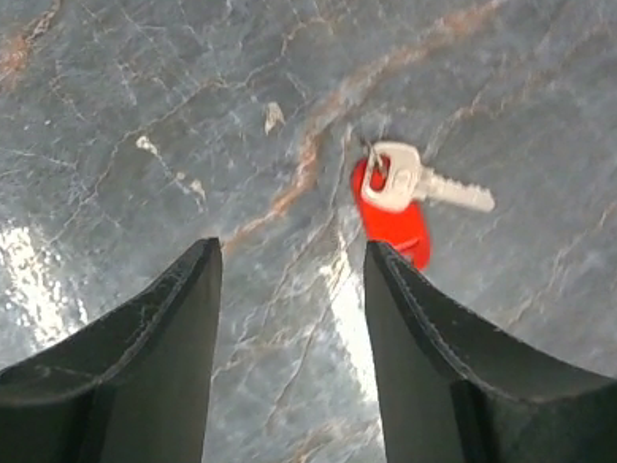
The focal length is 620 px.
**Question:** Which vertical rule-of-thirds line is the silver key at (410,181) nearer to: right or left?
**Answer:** Right.

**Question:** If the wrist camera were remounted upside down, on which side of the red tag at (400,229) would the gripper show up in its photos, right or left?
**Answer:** Right.

